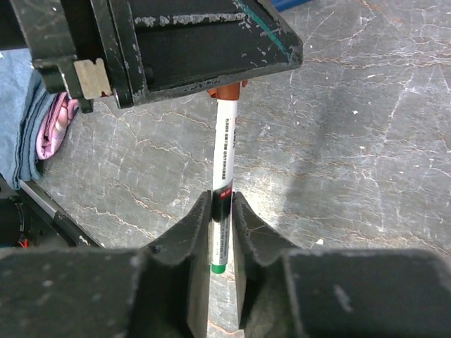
Input: Work out how far the gripper fingertips are from the thin white pen barrel at <226, 120>. Tell me briefly.
Output: About 0.046 m.
